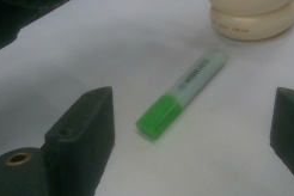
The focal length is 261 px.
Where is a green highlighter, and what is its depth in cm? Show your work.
Location: (183, 91)
Edge pixels: (173, 84), (191, 100)
Span in the image = √((191 − 173)² + (100 − 84)²) = 24 px
True span ≈ 2.3 cm
Distance = focal length × true span ÷ span in the image = 261 × 2.3 ÷ 24 = 25.0 cm
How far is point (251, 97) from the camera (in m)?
0.24
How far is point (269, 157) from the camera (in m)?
0.19
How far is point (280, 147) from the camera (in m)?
0.10
